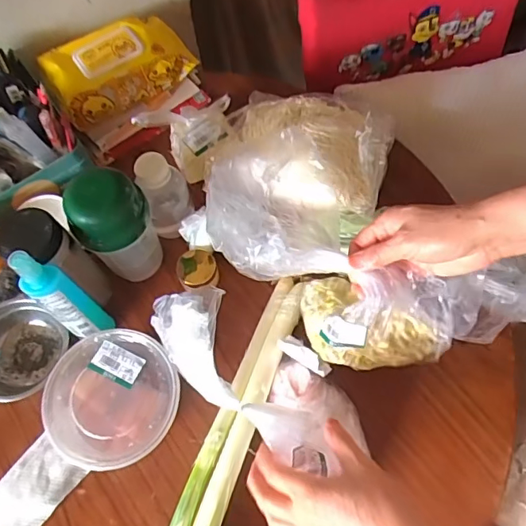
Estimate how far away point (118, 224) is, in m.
0.553
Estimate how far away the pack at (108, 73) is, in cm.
76.5
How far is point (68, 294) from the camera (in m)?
0.528
